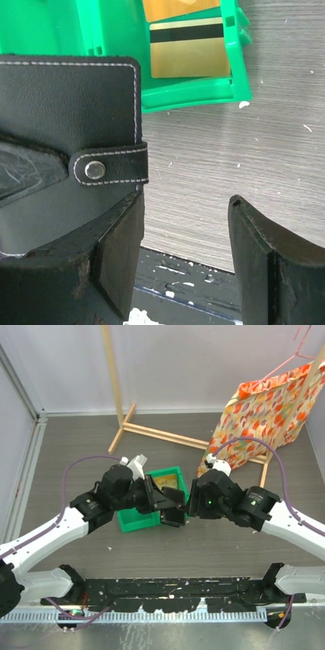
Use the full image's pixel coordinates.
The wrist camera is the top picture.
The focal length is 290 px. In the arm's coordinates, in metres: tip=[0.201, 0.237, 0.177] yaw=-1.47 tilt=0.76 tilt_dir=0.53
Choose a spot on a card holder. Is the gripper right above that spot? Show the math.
Card holder: pixel (49, 101)
Going straight down, the gripper lands at: (246, 154)
Error right in the picture ≈ -0.053 m
Error up in the picture ≈ 0.049 m
Picture right, in the arm's axes = (cos(yaw), sin(yaw)) = (cos(-1.47), sin(-1.47)) = (0.101, -0.995)
Picture up, in the arm's axes = (-sin(yaw), cos(yaw)) = (0.995, 0.101)
Move = error right × picture right + error up × picture up = -0.053 × (0.101, -0.995) + 0.049 × (0.995, 0.101) = (0.043, 0.058) m
Target = tip + move = (0.201, 0.237) + (0.043, 0.058) = (0.244, 0.295) m
Length of the move = √(0.043² + 0.058²) = 0.072 m
Lined up (within 0.02 m)? 0.072 ≥ 0.02, so no
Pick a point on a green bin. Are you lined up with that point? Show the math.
Green bin: pixel (111, 28)
Going straight down, the gripper lands at: (246, 154)
Error right in the picture ≈ -0.108 m
Error up in the picture ≈ 0.113 m
Picture right, in the arm's axes = (cos(yaw), sin(yaw)) = (cos(-1.47), sin(-1.47)) = (0.101, -0.995)
Picture up, in the arm's axes = (-sin(yaw), cos(yaw)) = (0.995, 0.101)
Move = error right × picture right + error up × picture up = -0.108 × (0.101, -0.995) + 0.113 × (0.995, 0.101) = (0.102, 0.119) m
Target = tip + move = (0.201, 0.237) + (0.102, 0.119) = (0.303, 0.356) m
Length of the move = √(0.102² + 0.119²) = 0.157 m
Lined up (within 0.02 m)? 0.157 ≥ 0.02, so no
